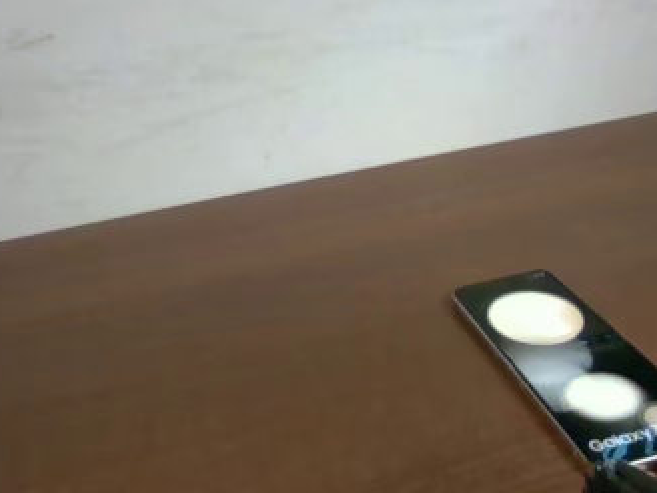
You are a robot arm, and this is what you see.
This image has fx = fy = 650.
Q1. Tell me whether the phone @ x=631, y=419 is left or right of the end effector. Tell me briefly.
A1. Right.

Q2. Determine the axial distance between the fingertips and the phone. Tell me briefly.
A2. About 18.4 cm, forward only.

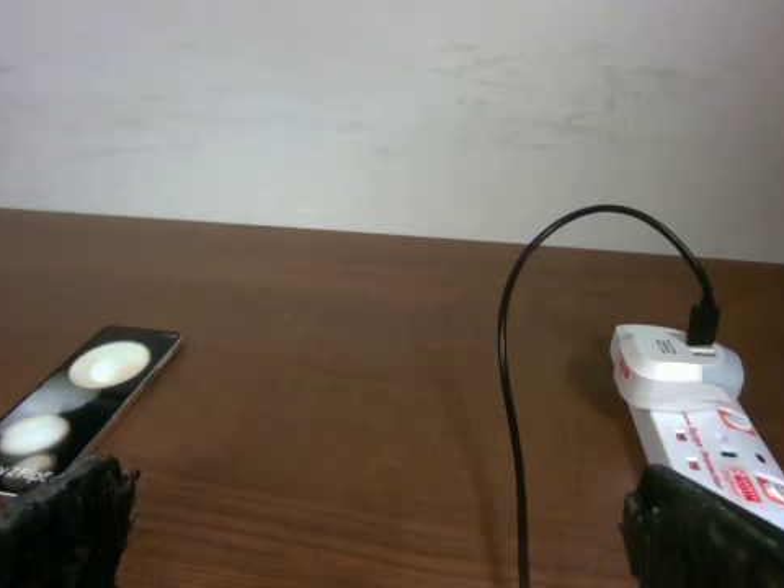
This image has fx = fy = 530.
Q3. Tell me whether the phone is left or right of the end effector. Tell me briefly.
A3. Left.

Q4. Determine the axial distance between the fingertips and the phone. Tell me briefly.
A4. About 19.6 cm, forward only.

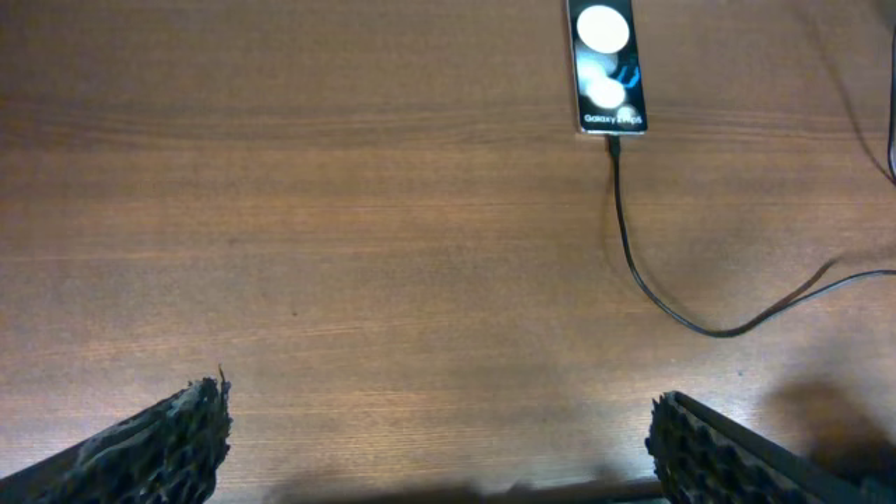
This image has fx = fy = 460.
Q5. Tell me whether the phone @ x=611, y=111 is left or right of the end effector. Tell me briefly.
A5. Right.

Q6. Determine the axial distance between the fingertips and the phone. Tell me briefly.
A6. About 39.9 cm, forward only.

